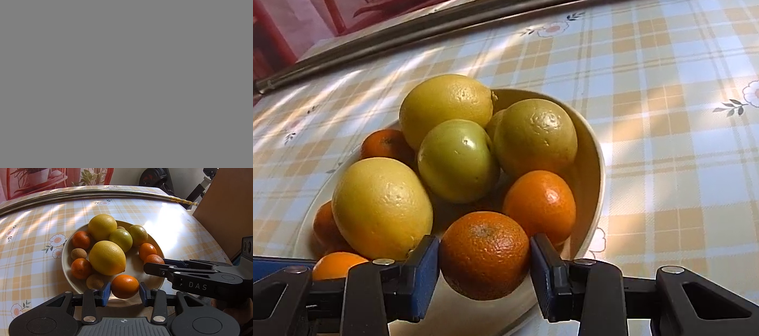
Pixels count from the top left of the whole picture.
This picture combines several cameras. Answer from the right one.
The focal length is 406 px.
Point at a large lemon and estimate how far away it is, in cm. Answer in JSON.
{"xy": [382, 207], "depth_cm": 19.7}
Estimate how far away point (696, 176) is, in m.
0.193
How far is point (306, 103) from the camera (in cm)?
49.0
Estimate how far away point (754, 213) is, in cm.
16.2
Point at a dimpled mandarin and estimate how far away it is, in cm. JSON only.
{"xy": [484, 254], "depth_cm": 12.9}
